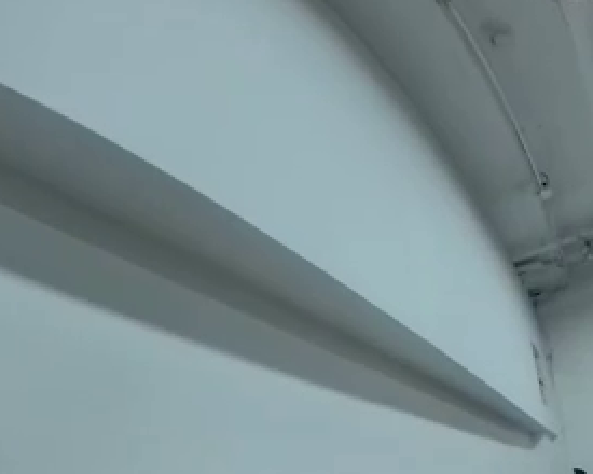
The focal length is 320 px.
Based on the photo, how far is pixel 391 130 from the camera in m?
1.351

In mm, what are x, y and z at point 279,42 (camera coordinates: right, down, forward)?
(-59, -576, 957)

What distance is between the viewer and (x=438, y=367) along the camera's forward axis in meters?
0.936

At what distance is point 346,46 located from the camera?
146.4 centimetres

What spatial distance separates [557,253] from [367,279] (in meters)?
2.824

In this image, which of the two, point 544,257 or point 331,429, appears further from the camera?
point 544,257

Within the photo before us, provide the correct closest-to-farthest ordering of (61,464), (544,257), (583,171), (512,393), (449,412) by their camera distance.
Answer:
(61,464) < (449,412) < (512,393) < (583,171) < (544,257)

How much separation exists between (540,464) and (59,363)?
3164 millimetres

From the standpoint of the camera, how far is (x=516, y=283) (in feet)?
8.264

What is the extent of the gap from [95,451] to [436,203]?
1451mm

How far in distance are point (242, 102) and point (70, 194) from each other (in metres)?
0.360

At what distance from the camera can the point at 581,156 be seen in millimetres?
2066

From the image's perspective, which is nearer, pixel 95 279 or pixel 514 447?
pixel 95 279

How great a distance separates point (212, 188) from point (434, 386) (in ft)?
3.408

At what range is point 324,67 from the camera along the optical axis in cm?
112.0

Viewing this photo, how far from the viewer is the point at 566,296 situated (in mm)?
2881

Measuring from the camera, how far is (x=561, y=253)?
2.451 metres

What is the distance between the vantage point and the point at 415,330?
76.0 cm

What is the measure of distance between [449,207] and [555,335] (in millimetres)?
2567

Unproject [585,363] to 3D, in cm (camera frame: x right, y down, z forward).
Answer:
(290.5, 106.8, 233.9)

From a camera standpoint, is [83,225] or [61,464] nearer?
[61,464]

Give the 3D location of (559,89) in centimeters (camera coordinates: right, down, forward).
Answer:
(166.1, -111.2, 180.2)

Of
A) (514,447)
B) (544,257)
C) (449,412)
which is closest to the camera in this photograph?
(449,412)
